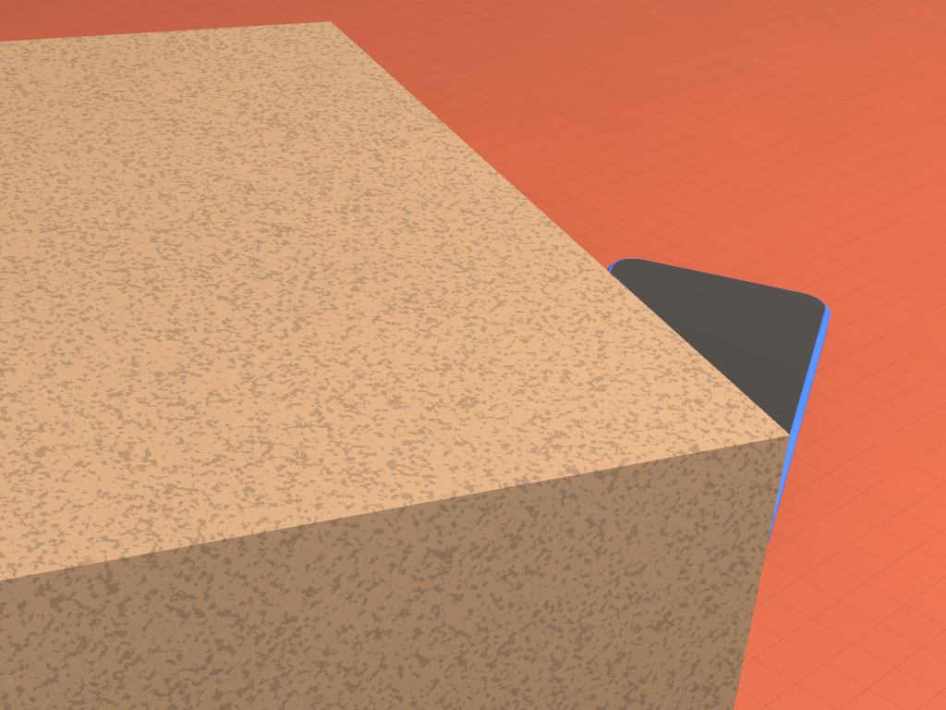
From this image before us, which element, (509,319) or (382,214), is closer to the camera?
(509,319)

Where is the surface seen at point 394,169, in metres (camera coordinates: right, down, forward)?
(-0.019, -0.044, 0.421)

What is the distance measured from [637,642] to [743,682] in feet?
0.306

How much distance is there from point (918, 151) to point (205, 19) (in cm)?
31.9

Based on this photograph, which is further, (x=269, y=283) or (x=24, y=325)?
(x=269, y=283)

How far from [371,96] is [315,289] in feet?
0.367

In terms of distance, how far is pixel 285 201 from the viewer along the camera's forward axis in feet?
1.311

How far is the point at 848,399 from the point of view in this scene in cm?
55.0

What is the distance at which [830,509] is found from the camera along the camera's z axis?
494 millimetres

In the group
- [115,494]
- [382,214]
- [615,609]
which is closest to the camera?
[115,494]

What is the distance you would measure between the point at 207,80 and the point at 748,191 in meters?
0.286

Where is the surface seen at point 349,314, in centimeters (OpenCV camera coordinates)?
(-2.4, -0.8, 35.5)

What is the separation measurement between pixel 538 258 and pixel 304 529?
0.114m

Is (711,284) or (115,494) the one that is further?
(711,284)

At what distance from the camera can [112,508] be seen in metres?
0.289

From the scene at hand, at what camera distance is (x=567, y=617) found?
0.328 m

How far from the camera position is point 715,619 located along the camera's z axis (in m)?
0.347

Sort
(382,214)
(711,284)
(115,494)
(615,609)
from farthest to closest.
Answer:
1. (711,284)
2. (382,214)
3. (615,609)
4. (115,494)

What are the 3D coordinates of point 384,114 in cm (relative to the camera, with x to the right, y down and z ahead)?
(-2.2, -6.1, 45.1)

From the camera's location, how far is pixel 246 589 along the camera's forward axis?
0.293 meters

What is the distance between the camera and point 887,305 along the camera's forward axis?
610mm

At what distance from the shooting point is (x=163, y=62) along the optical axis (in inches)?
18.47

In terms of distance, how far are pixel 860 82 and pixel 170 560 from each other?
594 mm
